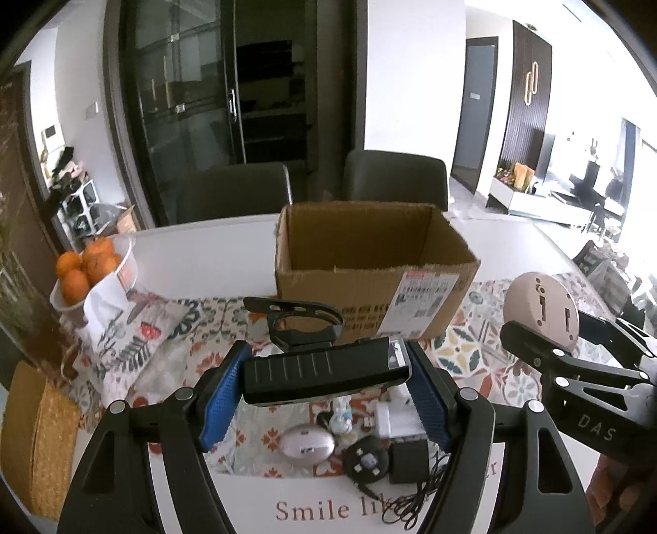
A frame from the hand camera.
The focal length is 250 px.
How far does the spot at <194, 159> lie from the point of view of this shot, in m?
about 1.338 m
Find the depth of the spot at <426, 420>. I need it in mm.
about 74 mm
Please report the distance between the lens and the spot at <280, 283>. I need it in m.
about 0.250 m
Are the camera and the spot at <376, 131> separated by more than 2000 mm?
nope
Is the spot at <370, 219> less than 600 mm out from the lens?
yep
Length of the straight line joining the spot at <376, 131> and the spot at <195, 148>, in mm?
about 1113 mm
